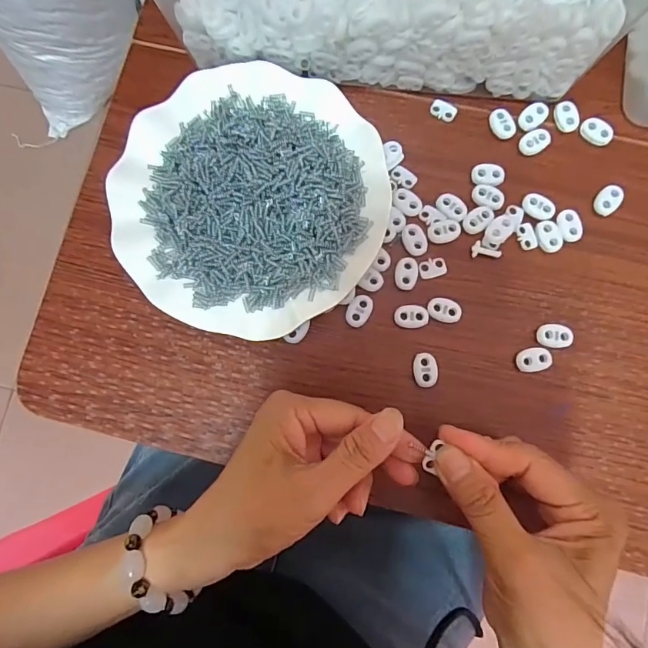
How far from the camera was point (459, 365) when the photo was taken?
29.6 centimetres

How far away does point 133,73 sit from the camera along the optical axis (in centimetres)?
34.5

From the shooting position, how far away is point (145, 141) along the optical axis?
30.7cm

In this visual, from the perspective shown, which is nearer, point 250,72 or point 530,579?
point 530,579

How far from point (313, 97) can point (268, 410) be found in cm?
22.2

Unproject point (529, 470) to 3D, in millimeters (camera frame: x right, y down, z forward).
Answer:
(103, 74, 221)

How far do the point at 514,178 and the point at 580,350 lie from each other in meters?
0.129

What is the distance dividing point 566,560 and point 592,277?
191mm

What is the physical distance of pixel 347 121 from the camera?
0.306 meters

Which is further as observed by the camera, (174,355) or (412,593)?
(412,593)

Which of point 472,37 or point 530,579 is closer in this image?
point 530,579

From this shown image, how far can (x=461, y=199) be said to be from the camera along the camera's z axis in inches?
12.20

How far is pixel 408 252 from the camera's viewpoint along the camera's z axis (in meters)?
0.308

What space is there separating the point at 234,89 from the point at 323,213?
11.5 centimetres

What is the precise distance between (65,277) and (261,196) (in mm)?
154

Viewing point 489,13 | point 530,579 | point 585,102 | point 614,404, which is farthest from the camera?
point 585,102

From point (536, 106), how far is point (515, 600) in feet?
1.021

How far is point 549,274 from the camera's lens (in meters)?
0.306

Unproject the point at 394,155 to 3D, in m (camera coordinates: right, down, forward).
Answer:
(0.051, -0.121, 0.316)

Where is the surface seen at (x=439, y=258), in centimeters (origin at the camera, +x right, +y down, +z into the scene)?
(8.1, -4.5, 30.8)

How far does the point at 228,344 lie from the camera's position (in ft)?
1.010

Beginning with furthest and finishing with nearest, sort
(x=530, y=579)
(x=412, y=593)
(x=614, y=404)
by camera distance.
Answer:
1. (x=412, y=593)
2. (x=614, y=404)
3. (x=530, y=579)

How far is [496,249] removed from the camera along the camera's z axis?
30.6 cm
